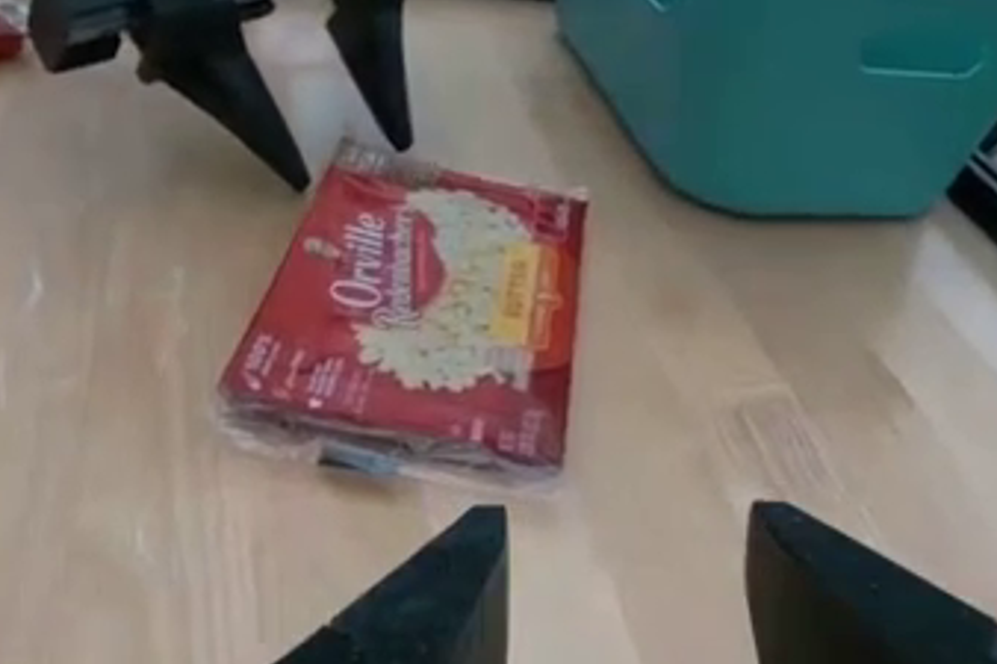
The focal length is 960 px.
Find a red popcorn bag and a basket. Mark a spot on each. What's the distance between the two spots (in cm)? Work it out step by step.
Red popcorn bag: at (399, 370), depth ≈ 29.8 cm
Basket: at (818, 16), depth ≈ 35.8 cm
Offset across the image ≈ 20.1 cm
Depth offset = 35.8 - 29.8 = 6.0 cm
Straight-line distance = √(offset across the image² + depth offset²) = √(20.1² + 6.0²) = 21.0 cm
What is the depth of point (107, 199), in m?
0.358
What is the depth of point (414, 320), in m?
0.318
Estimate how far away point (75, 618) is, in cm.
22.7
